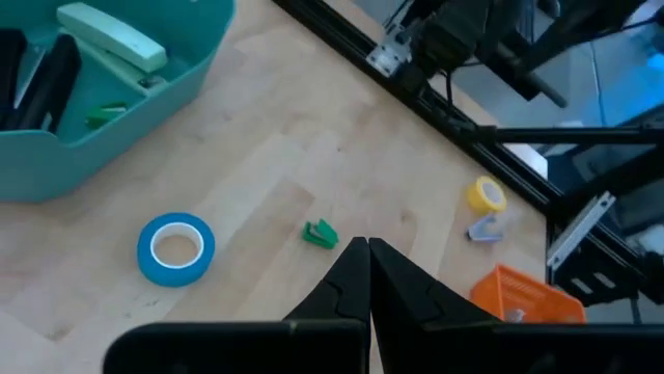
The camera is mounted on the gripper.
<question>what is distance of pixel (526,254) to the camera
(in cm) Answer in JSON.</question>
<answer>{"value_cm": 54.3}</answer>
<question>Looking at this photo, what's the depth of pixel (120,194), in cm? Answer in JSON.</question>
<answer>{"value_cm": 31.3}</answer>
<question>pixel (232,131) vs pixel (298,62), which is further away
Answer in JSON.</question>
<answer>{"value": "pixel (298,62)"}</answer>
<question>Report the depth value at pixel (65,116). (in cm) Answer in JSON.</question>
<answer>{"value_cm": 32.4}</answer>
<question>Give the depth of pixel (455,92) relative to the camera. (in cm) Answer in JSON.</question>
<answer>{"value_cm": 70.4}</answer>
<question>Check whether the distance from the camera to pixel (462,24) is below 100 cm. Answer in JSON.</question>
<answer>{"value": true}</answer>
